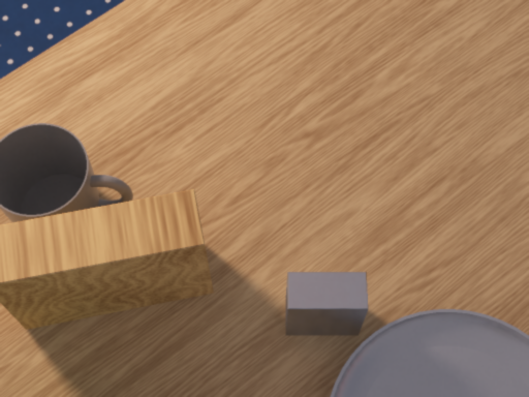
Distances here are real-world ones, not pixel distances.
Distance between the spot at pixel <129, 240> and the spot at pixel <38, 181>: 18.5 centimeters
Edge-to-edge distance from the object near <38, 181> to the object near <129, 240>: 1.5 centimeters
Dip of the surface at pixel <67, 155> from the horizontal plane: 86 degrees
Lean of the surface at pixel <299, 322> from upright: 0 degrees
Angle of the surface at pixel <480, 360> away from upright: 90 degrees
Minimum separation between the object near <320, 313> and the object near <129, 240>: 6.1 centimeters
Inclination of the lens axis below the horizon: 67 degrees
